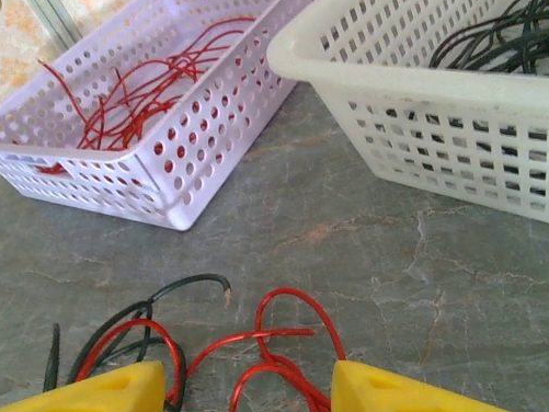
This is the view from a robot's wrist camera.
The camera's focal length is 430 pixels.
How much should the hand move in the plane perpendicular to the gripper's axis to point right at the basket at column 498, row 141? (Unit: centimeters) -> right: 10.3cm, up: 2.5cm
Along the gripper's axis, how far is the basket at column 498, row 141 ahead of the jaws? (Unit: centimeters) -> 10.4cm
